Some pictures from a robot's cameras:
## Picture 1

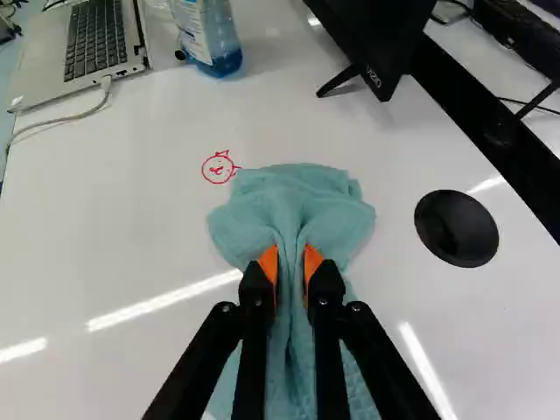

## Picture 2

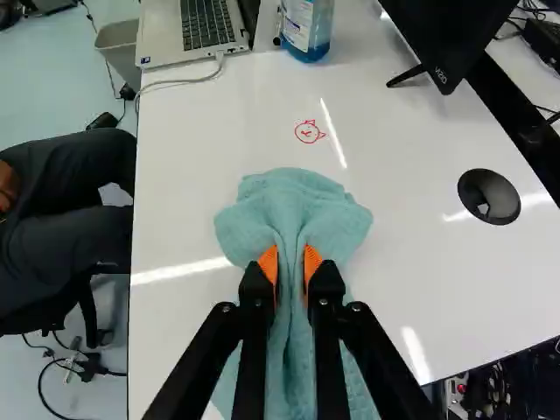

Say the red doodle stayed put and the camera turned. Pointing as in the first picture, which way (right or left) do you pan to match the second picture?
left

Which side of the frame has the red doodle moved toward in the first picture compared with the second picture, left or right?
left

